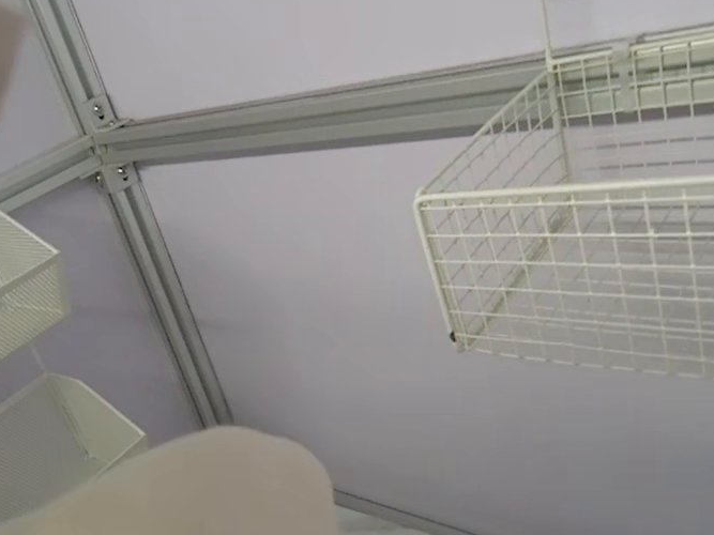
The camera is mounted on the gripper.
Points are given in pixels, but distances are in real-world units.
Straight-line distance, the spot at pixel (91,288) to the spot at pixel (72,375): 88 millimetres.
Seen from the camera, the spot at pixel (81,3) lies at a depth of 676 millimetres.
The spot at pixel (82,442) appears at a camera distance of 688 millimetres.
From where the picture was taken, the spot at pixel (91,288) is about 746 millimetres away.
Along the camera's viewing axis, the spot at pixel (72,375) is 726 millimetres out.
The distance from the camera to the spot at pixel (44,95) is 697 millimetres.
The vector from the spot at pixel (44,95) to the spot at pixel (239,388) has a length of 357 millimetres.
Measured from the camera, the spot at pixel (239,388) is 823 millimetres away.
